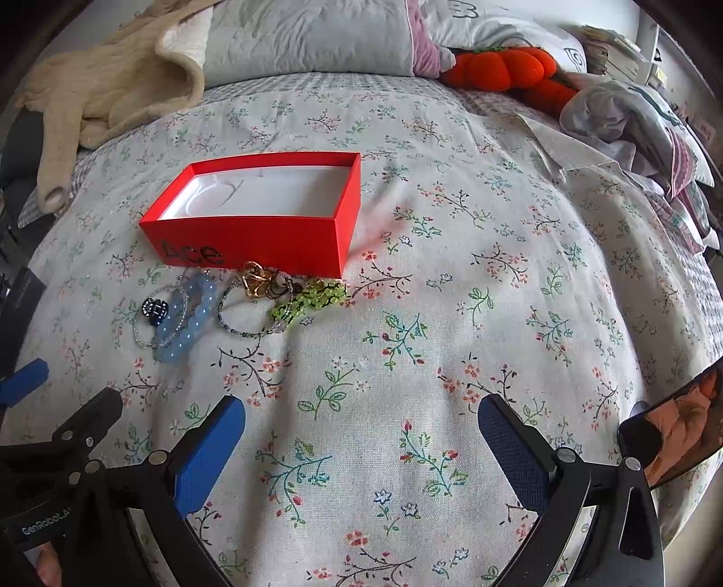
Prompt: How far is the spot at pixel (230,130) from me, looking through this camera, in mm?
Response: 358

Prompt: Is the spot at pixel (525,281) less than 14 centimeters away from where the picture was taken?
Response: no

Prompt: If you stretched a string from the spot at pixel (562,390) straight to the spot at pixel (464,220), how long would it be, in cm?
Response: 18

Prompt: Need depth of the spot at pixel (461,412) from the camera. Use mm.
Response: 161

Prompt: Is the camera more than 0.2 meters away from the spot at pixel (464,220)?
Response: yes

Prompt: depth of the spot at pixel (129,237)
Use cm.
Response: 23

